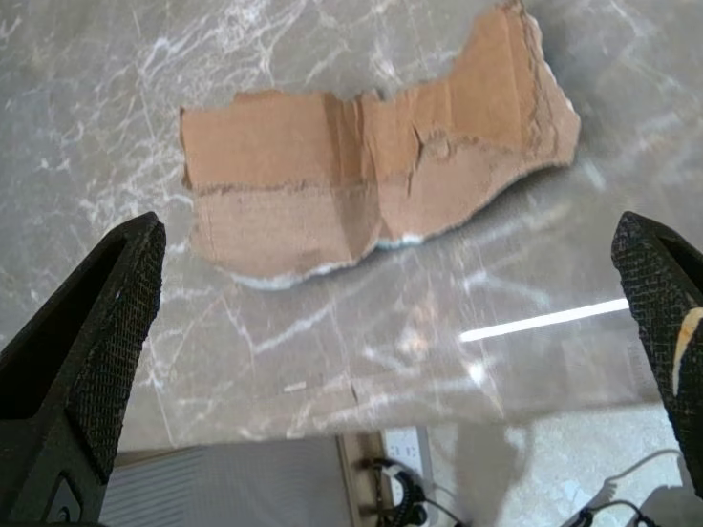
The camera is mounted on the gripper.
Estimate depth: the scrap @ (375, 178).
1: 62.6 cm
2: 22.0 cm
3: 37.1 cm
2

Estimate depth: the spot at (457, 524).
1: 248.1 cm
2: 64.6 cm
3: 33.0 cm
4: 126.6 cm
4

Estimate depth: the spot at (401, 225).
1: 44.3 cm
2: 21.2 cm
2

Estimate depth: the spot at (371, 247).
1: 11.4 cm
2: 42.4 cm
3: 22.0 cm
3

